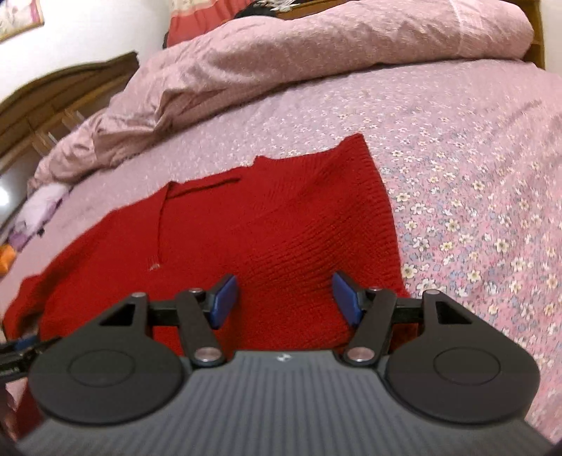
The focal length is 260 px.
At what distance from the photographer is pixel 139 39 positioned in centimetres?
171.7

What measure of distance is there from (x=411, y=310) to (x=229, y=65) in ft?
2.008

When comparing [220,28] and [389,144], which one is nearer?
[389,144]

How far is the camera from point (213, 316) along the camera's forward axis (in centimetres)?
8.9

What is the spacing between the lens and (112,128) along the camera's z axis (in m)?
0.606

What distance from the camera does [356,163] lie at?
191 mm

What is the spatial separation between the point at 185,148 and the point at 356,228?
0.450 meters

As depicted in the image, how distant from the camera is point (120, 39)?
59.33 inches

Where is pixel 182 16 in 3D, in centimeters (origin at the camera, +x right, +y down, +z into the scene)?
(-101.4, -197.5, 187.7)

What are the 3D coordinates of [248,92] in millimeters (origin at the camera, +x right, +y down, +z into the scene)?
(-85, -288, 563)

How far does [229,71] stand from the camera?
0.534 metres

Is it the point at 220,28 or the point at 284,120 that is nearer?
the point at 284,120

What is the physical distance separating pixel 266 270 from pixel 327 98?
1.258 feet

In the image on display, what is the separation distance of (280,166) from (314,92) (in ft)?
0.948

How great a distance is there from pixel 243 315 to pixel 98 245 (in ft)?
0.955

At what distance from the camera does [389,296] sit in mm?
86

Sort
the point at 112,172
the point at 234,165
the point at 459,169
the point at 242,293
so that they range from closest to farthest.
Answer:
the point at 242,293 < the point at 459,169 < the point at 234,165 < the point at 112,172

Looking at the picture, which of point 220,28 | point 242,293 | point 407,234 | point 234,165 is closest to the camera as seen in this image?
point 242,293

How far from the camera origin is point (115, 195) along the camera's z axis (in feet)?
1.532

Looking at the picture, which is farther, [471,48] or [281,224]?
[471,48]

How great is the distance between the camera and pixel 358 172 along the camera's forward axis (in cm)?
18.6

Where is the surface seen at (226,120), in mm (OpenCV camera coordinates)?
(-128, -209, 538)
